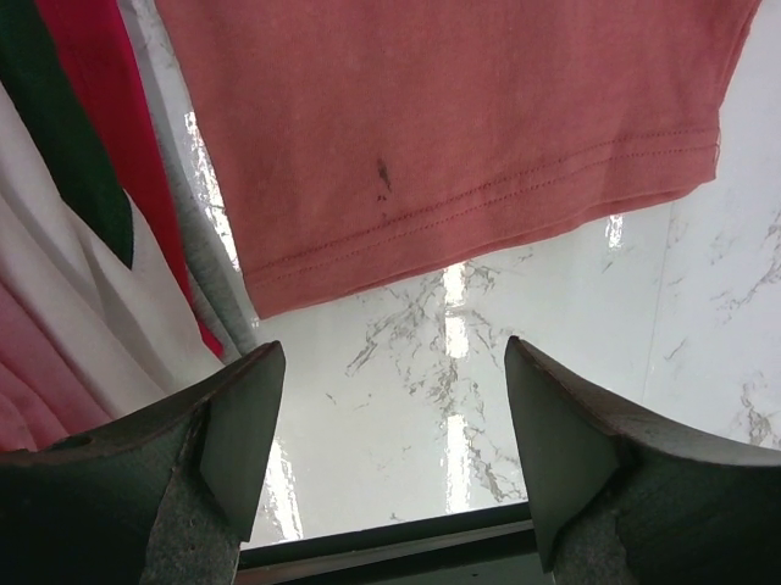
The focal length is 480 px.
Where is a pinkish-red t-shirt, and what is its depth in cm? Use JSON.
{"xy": [392, 139], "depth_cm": 16.8}
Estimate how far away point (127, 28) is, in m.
0.144
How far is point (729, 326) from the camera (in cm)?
22.3
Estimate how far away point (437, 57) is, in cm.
16.1
